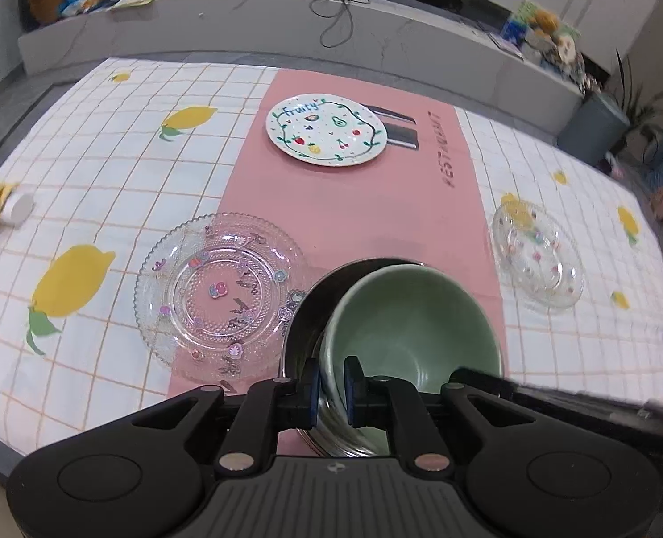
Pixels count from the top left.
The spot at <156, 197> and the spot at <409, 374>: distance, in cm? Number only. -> 28.9
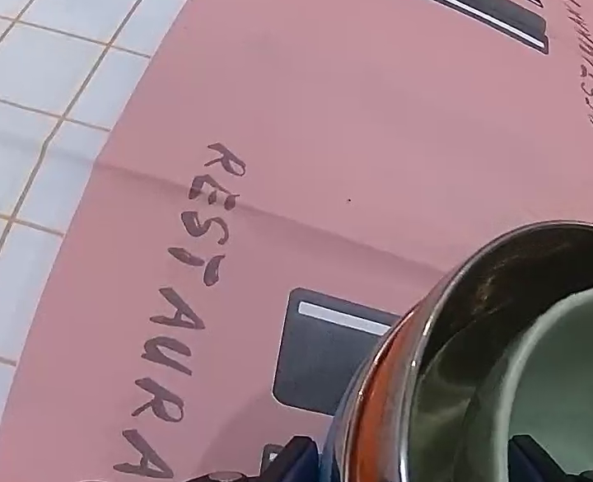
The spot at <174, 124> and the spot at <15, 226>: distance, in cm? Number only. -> 7.8
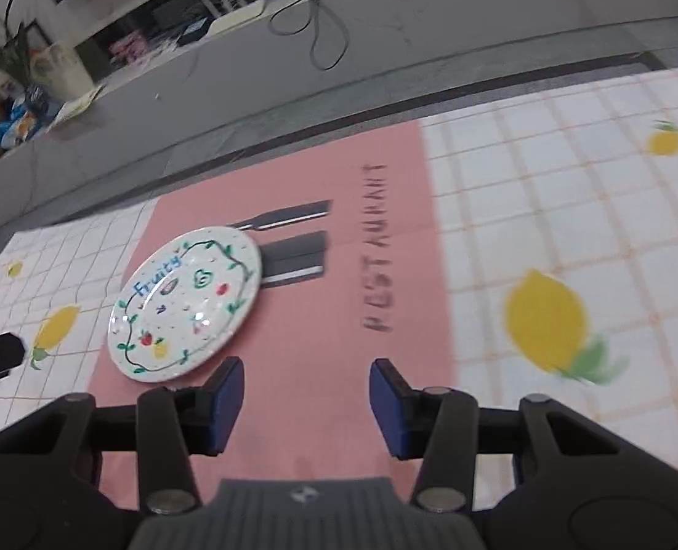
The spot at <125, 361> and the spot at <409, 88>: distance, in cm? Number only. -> 111.9
